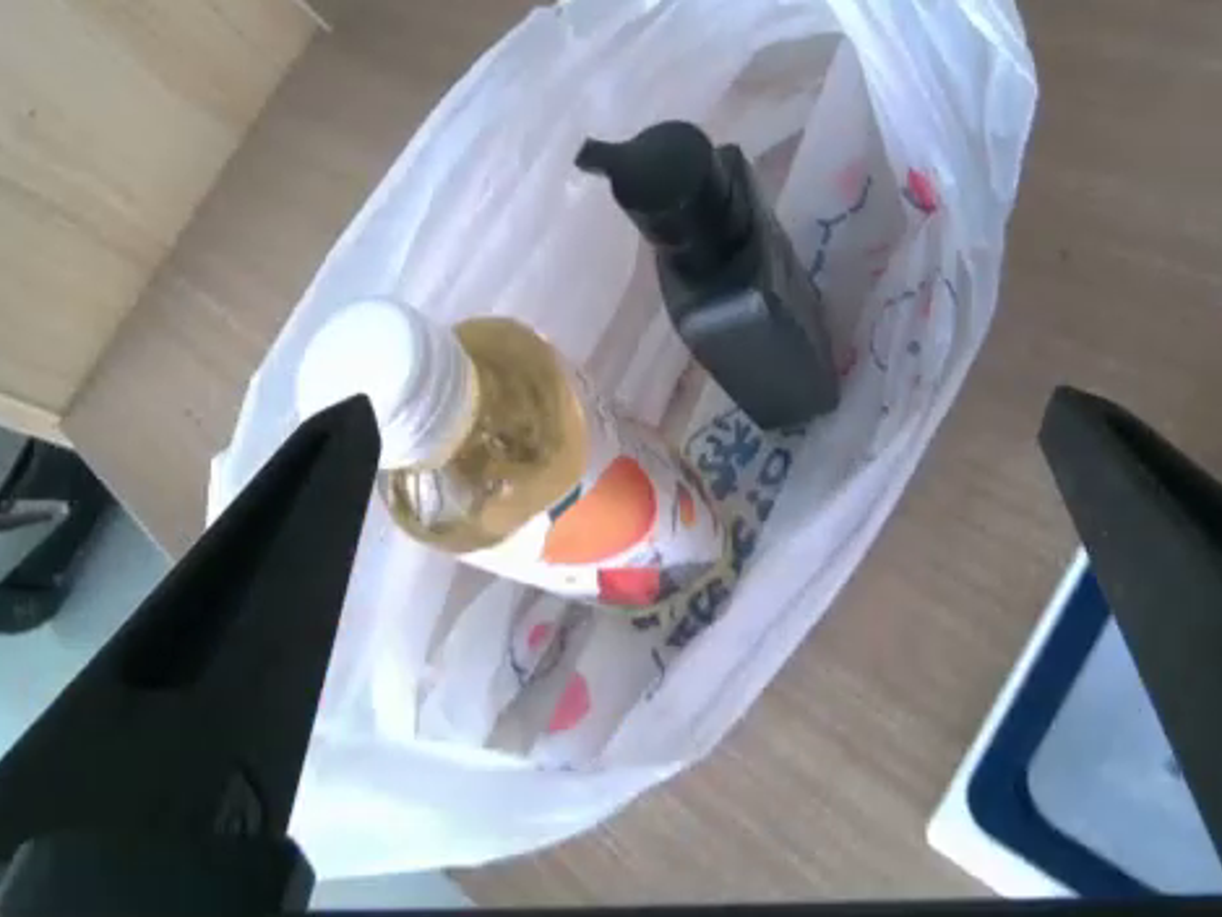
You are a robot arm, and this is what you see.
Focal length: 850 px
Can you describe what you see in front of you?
An open white bag on a wooden-looking surface holds a black pump bottle and a clear bottle of yellowish liquid with a white cap, with part of a blue and white object nearby and my black gripper jaws at the sides.
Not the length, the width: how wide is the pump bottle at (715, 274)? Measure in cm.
4cm
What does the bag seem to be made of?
It seems to be made of thin plastic.
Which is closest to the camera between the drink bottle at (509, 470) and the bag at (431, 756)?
the drink bottle
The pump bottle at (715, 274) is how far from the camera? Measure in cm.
26cm
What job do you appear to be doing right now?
Packing or unpacking a bag
